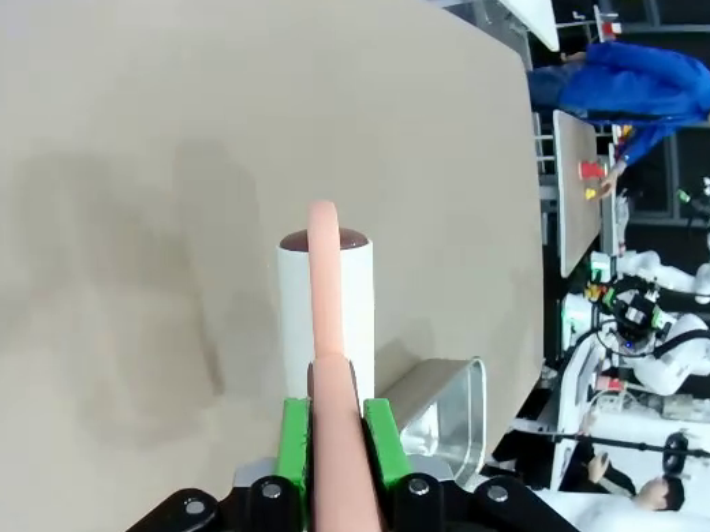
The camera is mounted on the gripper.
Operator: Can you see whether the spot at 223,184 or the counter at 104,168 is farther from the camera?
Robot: Farther: the spot at 223,184
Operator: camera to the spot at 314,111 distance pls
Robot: The camera is 32.9 cm from the spot at 314,111.
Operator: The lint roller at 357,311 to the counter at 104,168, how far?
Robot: My estimate is 13.2 cm.
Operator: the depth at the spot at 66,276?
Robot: 18.8 cm or so.
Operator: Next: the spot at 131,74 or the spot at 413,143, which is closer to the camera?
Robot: Going with the spot at 131,74.
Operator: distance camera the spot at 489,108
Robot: Depth: 63.4 cm.
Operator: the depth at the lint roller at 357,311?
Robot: Estimated at 21.2 cm.
